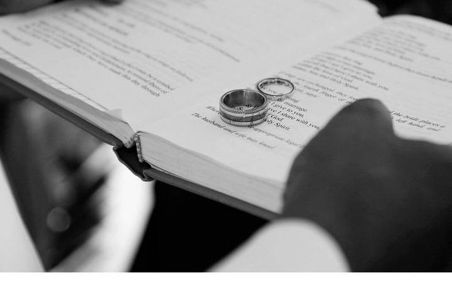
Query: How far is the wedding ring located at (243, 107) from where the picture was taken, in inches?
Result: 14.2 inches, roughly.
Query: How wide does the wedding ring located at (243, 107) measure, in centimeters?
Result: The wedding ring located at (243, 107): about 2.2 centimeters.
